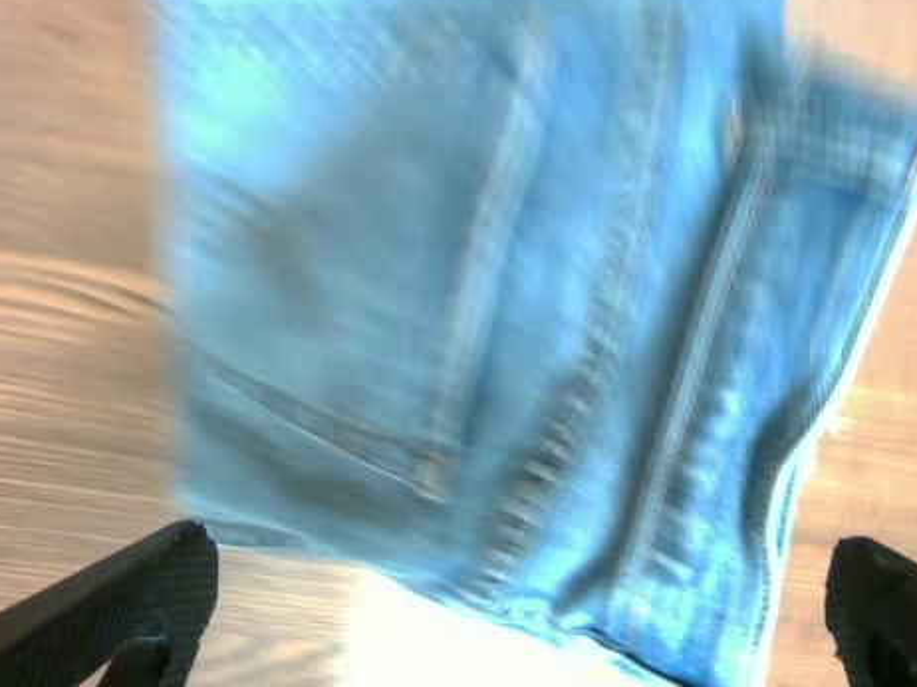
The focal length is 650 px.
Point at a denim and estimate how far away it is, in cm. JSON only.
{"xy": [544, 201], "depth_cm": 25.4}
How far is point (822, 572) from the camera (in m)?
0.307
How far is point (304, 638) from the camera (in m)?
0.294
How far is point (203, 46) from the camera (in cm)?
23.1
